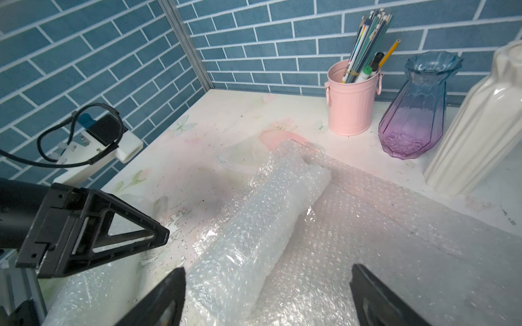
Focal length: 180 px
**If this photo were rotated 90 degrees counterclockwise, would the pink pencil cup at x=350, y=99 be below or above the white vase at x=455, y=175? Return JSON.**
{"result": "below"}

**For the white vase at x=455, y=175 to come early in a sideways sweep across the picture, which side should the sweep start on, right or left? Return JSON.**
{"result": "right"}

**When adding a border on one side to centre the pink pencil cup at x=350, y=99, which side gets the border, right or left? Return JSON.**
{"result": "right"}

